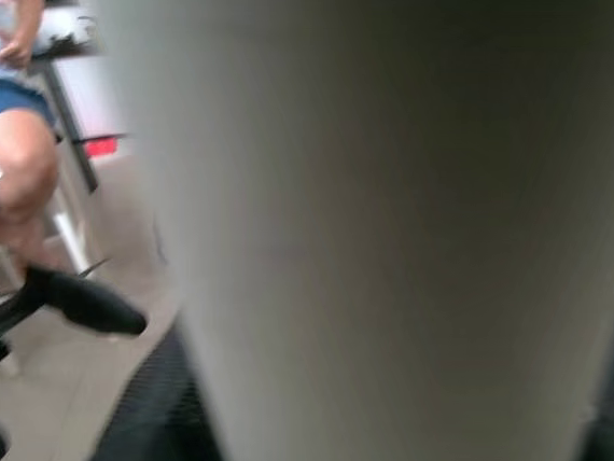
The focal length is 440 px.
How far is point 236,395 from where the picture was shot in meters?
0.062

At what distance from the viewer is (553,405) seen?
58 millimetres

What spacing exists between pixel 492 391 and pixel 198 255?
0.042m

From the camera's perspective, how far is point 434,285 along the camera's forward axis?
0.168 ft

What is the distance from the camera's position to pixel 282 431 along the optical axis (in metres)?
0.063

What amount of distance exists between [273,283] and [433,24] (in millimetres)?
33

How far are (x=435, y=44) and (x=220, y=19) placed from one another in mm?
21

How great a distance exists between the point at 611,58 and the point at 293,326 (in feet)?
0.144

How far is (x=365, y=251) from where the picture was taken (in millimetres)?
51

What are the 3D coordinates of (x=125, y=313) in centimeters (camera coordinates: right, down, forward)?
(-9.2, 4.3, 22.1)

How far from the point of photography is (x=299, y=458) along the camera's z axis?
65 mm

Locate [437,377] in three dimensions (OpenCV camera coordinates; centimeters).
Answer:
(1.7, 1.9, 5.6)

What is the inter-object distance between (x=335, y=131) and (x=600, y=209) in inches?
1.16

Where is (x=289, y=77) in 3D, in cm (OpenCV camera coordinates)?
(-0.2, -1.6, 4.5)

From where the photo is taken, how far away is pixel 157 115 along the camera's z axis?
0.049 metres

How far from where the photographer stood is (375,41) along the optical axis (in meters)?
0.043

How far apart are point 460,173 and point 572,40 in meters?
0.015

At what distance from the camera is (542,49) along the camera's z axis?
0.135ft
